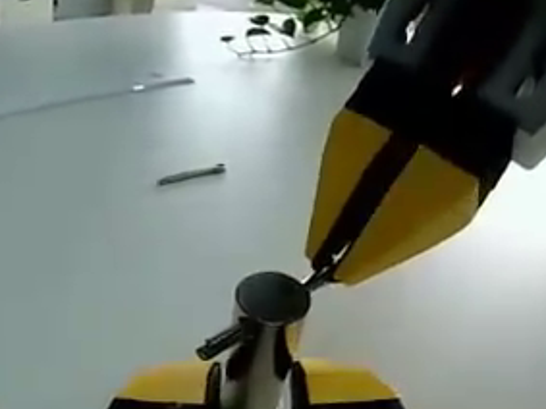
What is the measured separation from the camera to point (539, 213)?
1.073 feet

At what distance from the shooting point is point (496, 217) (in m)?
0.307

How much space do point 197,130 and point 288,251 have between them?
173 mm

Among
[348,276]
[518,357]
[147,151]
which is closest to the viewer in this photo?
[348,276]

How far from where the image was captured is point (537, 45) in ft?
0.343

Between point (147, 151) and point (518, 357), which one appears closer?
point (518, 357)

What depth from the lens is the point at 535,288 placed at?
230mm

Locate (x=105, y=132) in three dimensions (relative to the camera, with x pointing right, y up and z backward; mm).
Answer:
(-142, 61, -323)

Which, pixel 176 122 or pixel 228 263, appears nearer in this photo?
pixel 228 263

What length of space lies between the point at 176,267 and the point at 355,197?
4.57 inches

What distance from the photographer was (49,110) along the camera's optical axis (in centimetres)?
34.7

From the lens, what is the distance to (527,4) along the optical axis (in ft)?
0.362

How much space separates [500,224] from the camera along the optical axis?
295 millimetres

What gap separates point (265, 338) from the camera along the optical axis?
0.102 meters

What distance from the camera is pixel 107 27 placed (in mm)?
756

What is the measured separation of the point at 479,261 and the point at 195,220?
186 mm

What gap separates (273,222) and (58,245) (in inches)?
4.99

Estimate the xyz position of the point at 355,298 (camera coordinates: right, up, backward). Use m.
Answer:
(0.043, -0.048, -0.204)

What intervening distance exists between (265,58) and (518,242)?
50.8 cm

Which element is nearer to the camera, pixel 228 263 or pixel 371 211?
pixel 371 211

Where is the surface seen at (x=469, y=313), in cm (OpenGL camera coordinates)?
(11.0, -6.1, -20.4)

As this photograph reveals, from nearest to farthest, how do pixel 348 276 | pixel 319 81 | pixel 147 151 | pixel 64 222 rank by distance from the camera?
pixel 348 276
pixel 64 222
pixel 147 151
pixel 319 81

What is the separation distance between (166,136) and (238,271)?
0.172m
